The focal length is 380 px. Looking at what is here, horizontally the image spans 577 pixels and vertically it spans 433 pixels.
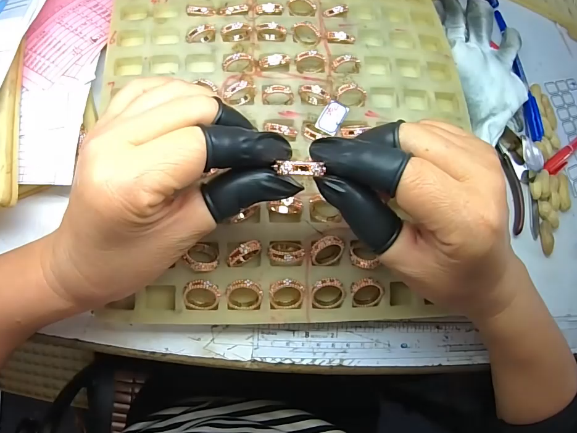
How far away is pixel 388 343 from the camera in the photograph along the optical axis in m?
0.239

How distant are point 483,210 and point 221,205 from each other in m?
0.108

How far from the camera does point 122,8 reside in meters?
0.235

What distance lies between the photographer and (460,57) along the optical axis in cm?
26.8

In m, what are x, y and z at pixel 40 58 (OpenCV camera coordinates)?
(-0.167, -0.118, 0.210)

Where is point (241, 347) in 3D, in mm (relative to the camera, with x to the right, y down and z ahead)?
(-27, 81, 226)

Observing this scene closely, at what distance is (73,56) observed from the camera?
8.66 inches

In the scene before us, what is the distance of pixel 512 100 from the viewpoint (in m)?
0.253

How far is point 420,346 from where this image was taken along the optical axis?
242 mm

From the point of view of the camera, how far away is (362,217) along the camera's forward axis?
0.161m

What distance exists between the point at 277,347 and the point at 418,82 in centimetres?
20.5

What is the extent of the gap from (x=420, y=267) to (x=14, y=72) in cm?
26.8

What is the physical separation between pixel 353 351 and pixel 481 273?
0.116m

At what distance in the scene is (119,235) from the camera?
13.4 centimetres

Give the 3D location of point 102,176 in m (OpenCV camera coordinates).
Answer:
(-0.066, -0.015, 0.125)

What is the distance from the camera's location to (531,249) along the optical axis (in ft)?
0.879
